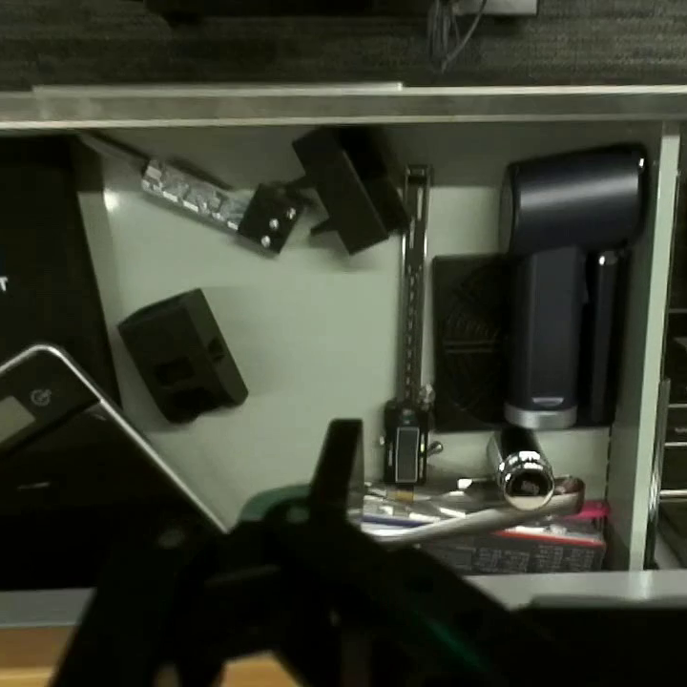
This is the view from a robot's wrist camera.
1. Does the black block measure wider than 100 mm across?
no
2. I'd like the real length of the black block, please. [millimeters]
approx. 79 mm
3. How far is the wide drawer seen at [380, 107] located from the scale seen at [45, 457], in millimeters?
approx. 310 mm
4. distance camera the black block
[millimeters]
approx. 432 mm
